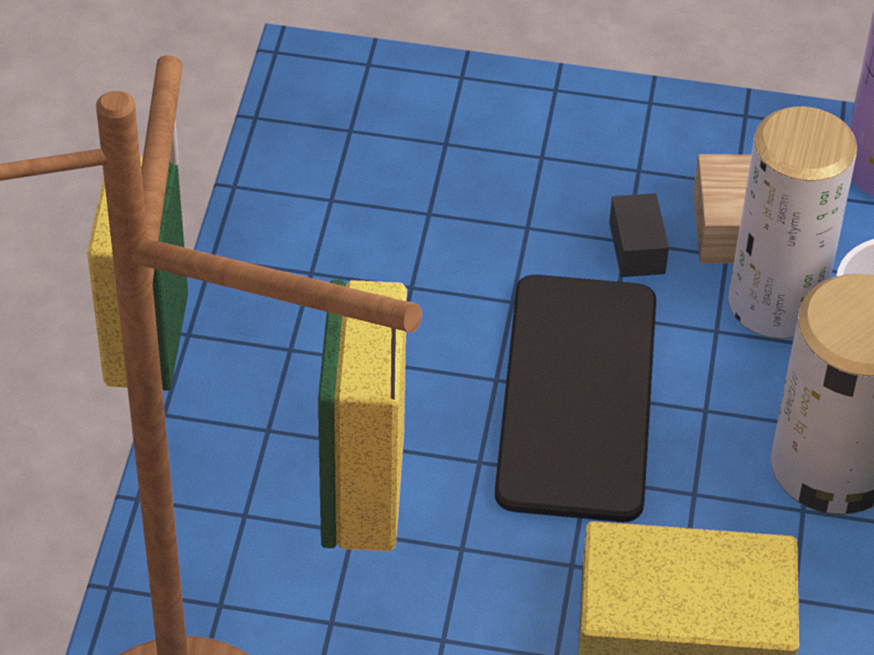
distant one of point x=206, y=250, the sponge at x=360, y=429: Point x=206, y=250.
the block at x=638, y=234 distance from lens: 1.44m.
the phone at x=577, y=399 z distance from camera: 1.38m.
